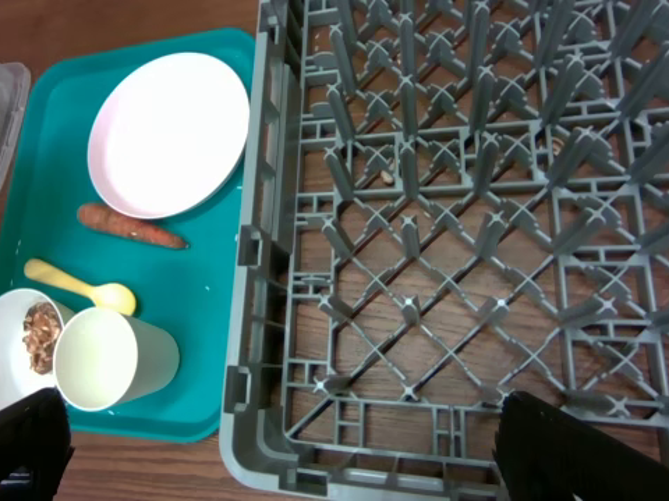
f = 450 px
If you push the cup toward the centre of the photo, on which side of it are you, right or left?
left
Where would you grab the cup, its right or left side, to pull it in toward the middle of the image?
right
